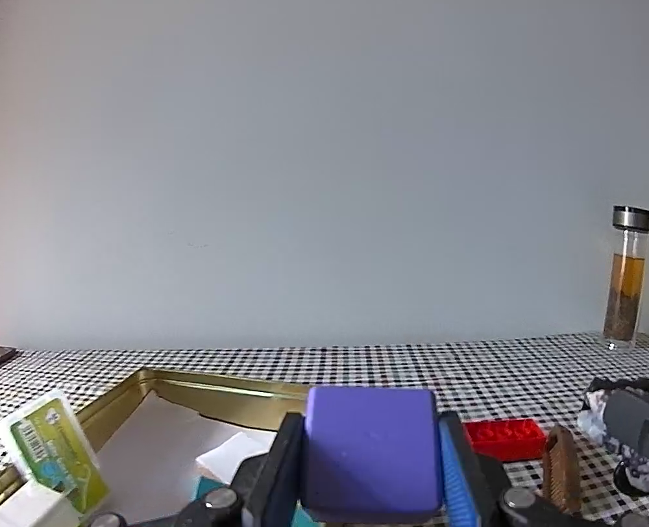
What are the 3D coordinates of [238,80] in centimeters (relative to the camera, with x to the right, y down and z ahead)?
(-11.7, -24.2, 47.6)

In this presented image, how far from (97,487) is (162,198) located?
38.6 centimetres

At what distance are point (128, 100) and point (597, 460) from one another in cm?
67.3

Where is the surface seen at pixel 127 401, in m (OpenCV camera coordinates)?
(-0.167, 0.107, 0.286)

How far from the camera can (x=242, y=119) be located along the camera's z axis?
1.587ft

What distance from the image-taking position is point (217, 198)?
1.633 feet

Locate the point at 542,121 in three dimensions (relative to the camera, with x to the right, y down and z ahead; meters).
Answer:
(0.304, -0.217, 0.484)

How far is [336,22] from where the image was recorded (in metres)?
0.465

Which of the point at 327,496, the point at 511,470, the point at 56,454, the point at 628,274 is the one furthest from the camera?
the point at 628,274

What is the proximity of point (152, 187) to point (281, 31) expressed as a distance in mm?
266

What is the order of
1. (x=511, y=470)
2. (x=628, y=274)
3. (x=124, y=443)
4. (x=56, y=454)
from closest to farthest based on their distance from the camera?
(x=56, y=454) < (x=511, y=470) < (x=124, y=443) < (x=628, y=274)

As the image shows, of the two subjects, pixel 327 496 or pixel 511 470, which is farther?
pixel 511 470

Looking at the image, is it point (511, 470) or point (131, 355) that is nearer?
point (511, 470)

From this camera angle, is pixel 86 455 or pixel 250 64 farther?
pixel 250 64

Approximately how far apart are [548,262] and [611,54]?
38.9 centimetres

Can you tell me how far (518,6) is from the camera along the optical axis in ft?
1.496

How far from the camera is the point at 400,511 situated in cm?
8.7

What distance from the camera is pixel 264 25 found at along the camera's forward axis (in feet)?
1.524

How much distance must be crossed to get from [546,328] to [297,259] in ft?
1.251

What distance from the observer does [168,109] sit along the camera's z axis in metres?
0.480

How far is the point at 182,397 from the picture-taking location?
311 mm

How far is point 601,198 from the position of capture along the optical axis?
500 millimetres

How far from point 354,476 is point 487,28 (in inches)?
23.12
